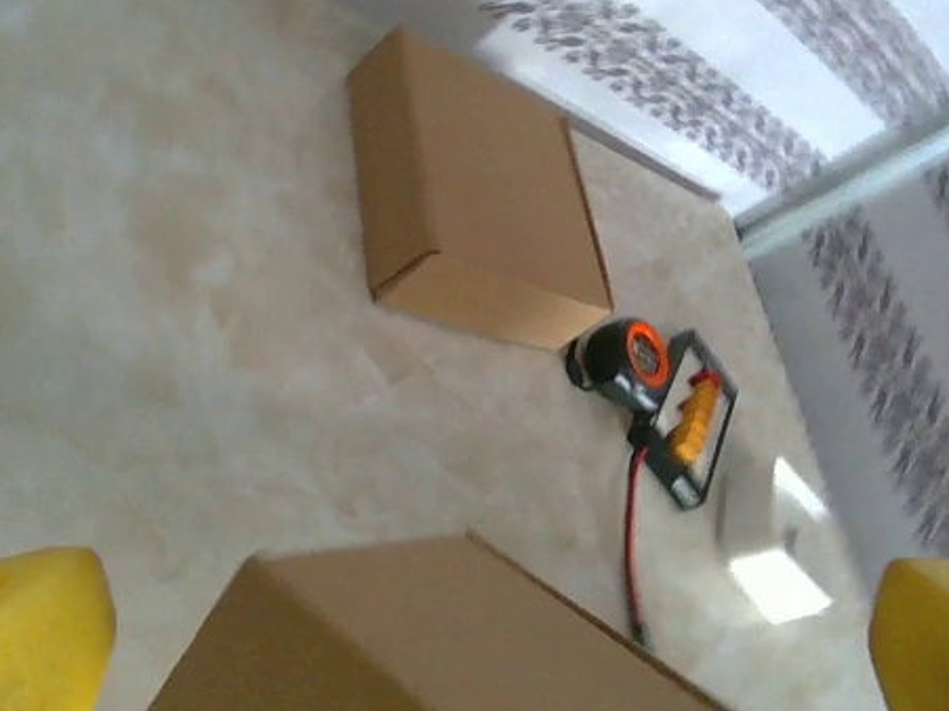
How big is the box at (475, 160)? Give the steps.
True span ≈ 17.3 cm
Edge pixels: (465, 58), (494, 337)
Apparent span = √((494 − 465)² + (337 − 58)²) = 281 px
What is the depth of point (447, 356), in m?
0.461
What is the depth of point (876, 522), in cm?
78.1
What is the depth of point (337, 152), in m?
0.470
